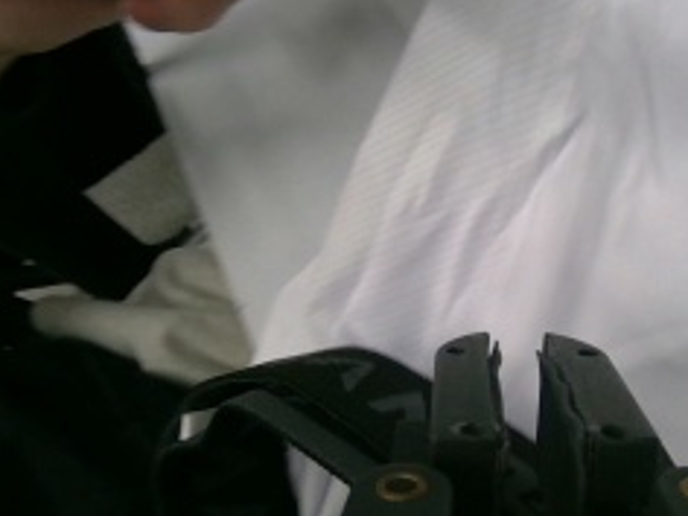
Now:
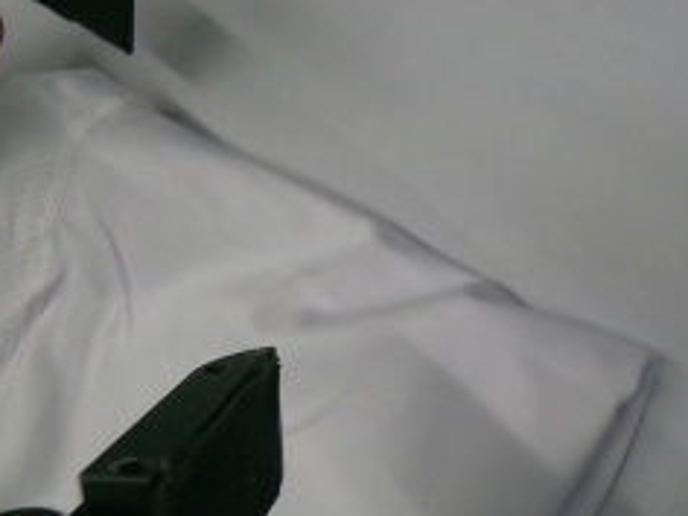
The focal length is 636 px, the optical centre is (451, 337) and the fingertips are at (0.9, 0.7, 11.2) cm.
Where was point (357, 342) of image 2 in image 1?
out of view
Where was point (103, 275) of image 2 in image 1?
[628, 116]
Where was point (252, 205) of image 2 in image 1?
out of view
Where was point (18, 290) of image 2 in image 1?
[533, 133]
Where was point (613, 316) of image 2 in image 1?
out of view
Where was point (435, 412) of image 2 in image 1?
out of view
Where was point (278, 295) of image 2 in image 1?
out of view
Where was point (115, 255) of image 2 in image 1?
[646, 91]
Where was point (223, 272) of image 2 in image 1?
out of view
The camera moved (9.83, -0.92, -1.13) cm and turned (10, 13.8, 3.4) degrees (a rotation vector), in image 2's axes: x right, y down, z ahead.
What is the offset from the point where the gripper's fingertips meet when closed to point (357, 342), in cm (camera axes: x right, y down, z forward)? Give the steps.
In image 1: out of view, so can't triangulate
Depth ~ 15.1 cm
Right of the camera = (x - centre x) * depth / focal length = (357 - 451) * 15.1 / 636 = -2.2 cm
Down from the camera = (y - centre y) * depth / focal length = (342 - 337) * 15.1 / 636 = 0.1 cm
From the fingertips = (right, down, depth) - fingertips = (-2.2, 0.1, 15.1) - (0.9, 0.7, 11.2) = (-3.1, -0.6, 3.9) cm
Between the fingers? no
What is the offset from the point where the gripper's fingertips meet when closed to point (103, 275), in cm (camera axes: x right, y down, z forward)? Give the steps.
In image 1: (628, 116)
Lens distortion: small
Corrected for the turn = (628, 116) rotated by (-10, -13.8, -3.4) degrees = (457, 235)
Parallax in x = 457 - 103 = 354 px
Pixels from centre = 457 - 451 = 6 px
Depth = (focal length * move right - pixels from centre * move ahead) / parallax = (636 * 9.83 - 6 * (-1.13)) / 354 = (6251.88 - (-6.78)) / 354 = 6258.66 / 354 = 17.7 cm
Right of the camera = (x - centre x) * depth / focal length = (103 - 451) * 17.7 / 636 = -9.7 cm
Down from the camera = (y - centre y) * depth / focal length = (275 - 337) * 17.7 / 636 = -1.7 cm
From the fingertips = (right, down, depth) - fingertips = (-9.7, -1.7, 17.7) - (0.9, 0.7, 11.2) = (-10.6, -2.4, 6.5) cm
Between the fingers? no
